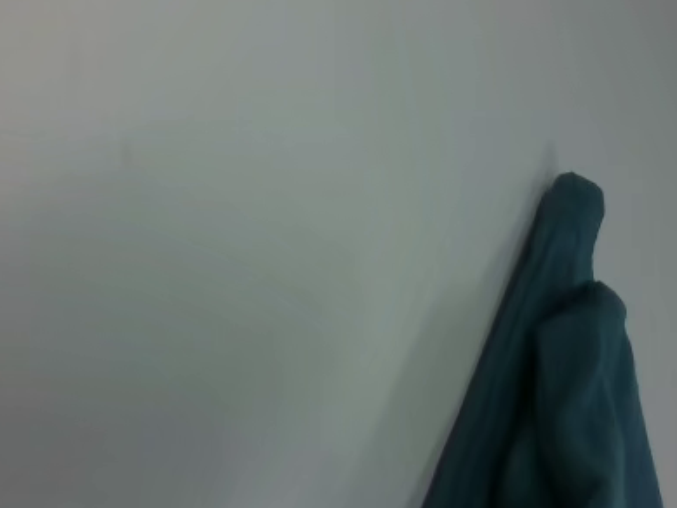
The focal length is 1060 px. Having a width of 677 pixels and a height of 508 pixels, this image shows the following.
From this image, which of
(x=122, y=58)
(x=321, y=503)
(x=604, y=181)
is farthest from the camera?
(x=604, y=181)

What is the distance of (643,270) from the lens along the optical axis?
469mm

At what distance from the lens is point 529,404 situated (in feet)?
0.957

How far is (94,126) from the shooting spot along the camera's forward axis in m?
0.143

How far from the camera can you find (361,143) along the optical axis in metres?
0.220

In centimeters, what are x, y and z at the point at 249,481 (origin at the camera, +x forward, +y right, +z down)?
(17.5, -1.5, 3.8)

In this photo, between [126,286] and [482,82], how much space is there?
16.7cm

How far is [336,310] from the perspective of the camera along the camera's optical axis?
20.7cm

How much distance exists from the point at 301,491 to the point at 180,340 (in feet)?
0.158

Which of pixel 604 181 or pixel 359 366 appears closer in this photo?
pixel 359 366

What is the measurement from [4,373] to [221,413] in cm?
5.0

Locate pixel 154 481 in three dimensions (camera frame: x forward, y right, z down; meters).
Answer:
(0.151, -0.027, 0.033)

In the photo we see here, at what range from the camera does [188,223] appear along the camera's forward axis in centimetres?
16.2

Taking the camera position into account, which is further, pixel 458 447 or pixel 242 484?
pixel 458 447

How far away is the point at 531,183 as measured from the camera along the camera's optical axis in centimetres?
32.9

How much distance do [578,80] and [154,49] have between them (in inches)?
10.04

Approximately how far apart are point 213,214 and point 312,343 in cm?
4.0

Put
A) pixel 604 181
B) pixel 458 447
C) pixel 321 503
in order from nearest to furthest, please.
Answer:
pixel 321 503 < pixel 458 447 < pixel 604 181

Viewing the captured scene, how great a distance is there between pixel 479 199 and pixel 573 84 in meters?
0.110

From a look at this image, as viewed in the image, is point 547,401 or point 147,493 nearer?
point 147,493

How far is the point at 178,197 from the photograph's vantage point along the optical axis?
0.160m

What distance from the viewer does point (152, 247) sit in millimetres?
153

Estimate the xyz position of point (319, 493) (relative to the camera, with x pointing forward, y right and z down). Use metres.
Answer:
(0.198, -0.003, 0.045)
